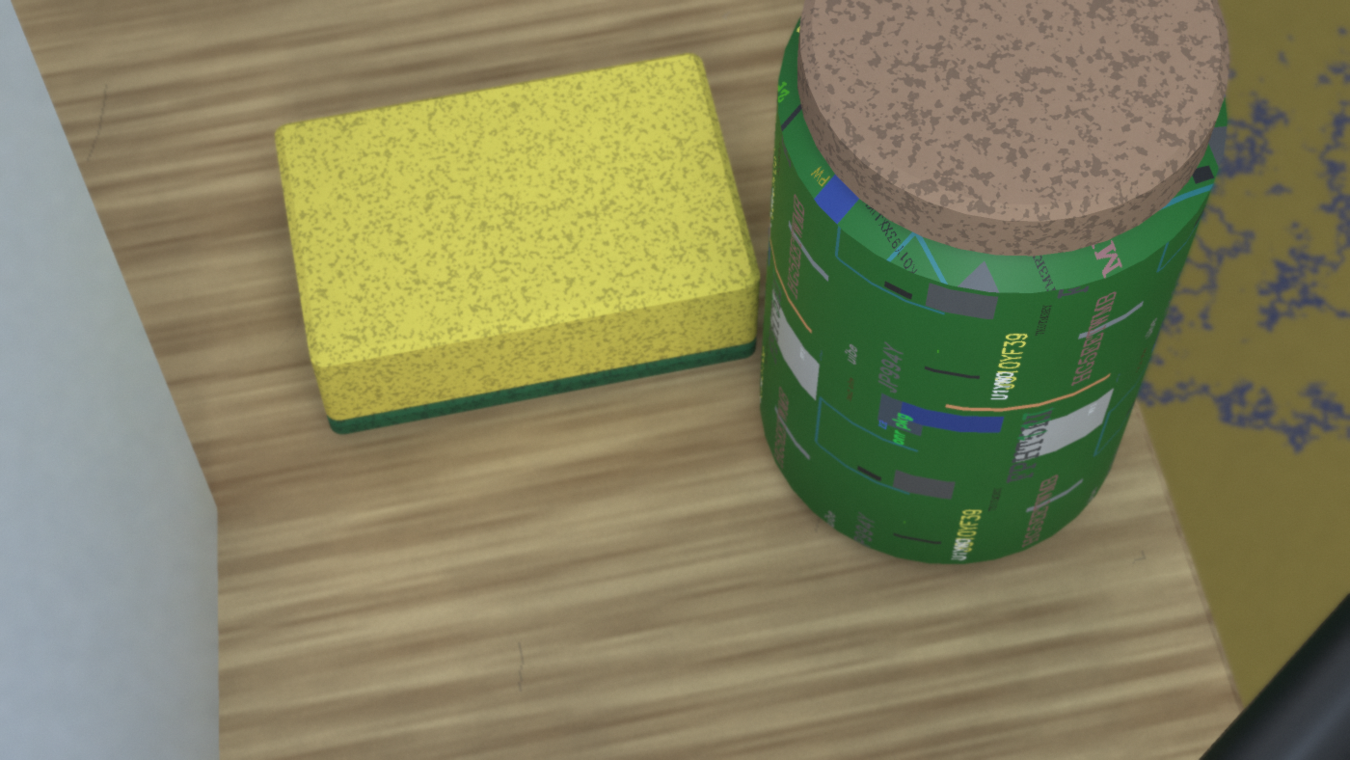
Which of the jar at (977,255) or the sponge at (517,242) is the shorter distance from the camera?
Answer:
jar
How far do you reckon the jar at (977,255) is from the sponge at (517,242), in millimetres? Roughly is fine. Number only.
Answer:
139
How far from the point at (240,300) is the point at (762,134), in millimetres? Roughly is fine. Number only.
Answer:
131
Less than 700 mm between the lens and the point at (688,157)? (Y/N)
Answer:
Y
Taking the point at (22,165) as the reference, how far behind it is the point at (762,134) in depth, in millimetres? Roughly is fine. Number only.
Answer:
209
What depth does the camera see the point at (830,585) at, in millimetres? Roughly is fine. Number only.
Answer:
510
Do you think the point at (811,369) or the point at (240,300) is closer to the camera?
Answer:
point at (811,369)
